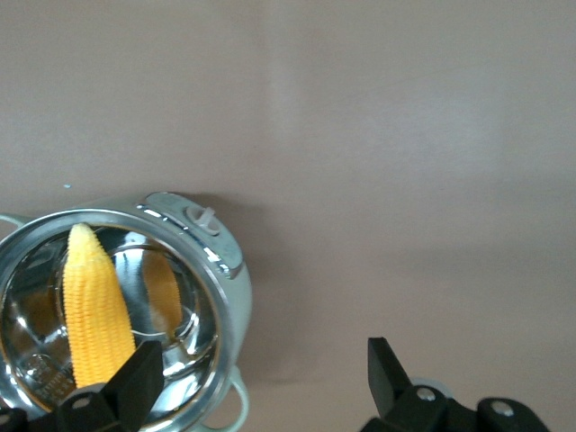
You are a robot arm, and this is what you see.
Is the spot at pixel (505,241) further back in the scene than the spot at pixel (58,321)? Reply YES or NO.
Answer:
YES
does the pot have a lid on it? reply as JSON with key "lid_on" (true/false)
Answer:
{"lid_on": false}
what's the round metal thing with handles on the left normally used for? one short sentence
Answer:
It's normally used for cooking food.
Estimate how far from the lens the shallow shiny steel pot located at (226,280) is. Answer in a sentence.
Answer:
The image puts the shallow shiny steel pot located at (226,280) at a depth of 31.7 cm.
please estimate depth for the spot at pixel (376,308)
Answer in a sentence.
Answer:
The spot at pixel (376,308) appears at a camera distance of 44.4 cm.
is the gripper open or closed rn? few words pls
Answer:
open, jaws wide apart
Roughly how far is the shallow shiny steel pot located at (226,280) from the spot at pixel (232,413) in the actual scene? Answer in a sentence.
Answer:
A string stretched from the shallow shiny steel pot located at (226,280) to the spot at pixel (232,413) would measure 25.5 cm.
